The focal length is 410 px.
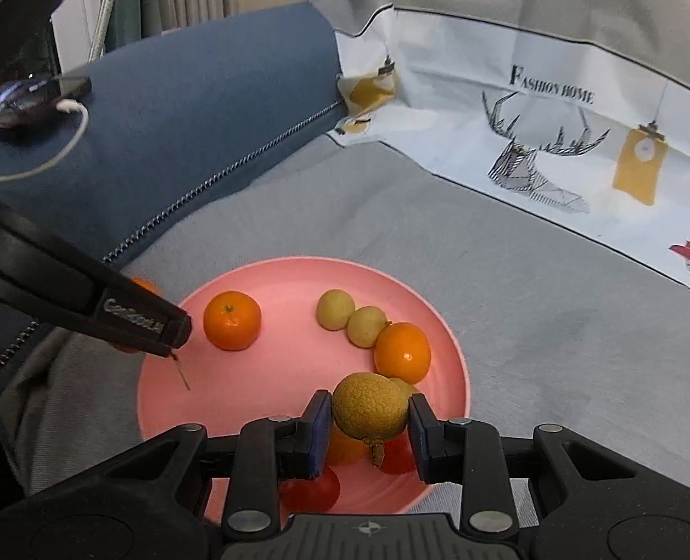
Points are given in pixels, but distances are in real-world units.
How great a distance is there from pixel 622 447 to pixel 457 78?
50.4 centimetres

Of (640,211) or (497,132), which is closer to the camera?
(640,211)

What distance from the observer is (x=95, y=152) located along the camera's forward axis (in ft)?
0.820

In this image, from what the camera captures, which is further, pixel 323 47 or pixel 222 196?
pixel 323 47

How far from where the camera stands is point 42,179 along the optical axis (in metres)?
0.216

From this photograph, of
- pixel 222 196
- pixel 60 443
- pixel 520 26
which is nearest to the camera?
pixel 60 443

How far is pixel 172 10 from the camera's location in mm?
645

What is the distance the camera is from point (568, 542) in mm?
45

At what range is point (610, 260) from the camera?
1.147ft

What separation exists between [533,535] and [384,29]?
56.3 cm

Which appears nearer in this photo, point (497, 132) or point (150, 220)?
point (150, 220)

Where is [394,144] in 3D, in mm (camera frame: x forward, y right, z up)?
(482, 59, 166)

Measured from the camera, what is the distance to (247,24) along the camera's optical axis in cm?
42.2

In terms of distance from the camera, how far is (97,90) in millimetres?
266

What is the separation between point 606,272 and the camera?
337 millimetres

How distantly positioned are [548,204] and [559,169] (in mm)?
80

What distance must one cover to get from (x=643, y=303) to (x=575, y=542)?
1.173 feet

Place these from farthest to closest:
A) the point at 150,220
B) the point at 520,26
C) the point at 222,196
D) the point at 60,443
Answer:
the point at 520,26 → the point at 222,196 → the point at 150,220 → the point at 60,443

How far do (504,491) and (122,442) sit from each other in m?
0.235

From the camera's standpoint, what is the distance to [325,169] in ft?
1.381

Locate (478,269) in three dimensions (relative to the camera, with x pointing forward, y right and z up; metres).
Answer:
(0.339, 0.114, 0.010)

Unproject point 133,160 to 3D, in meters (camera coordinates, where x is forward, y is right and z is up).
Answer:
(0.286, -0.167, 0.096)

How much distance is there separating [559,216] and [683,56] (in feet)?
1.006
